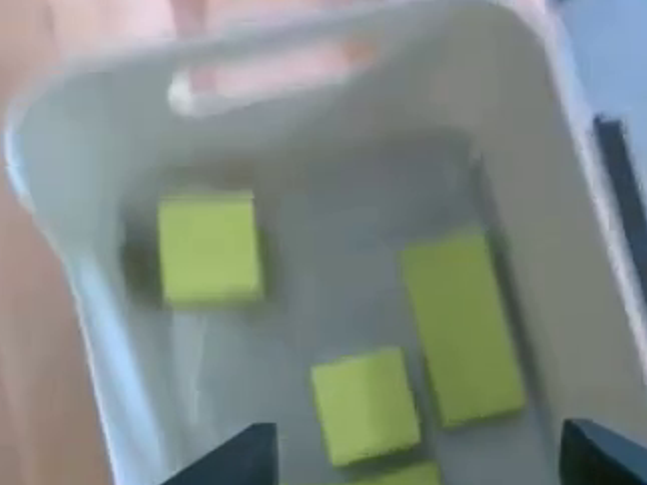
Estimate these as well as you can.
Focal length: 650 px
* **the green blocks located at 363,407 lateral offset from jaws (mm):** left: 11
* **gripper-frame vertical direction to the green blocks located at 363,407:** down
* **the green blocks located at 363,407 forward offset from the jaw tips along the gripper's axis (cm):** 8.9
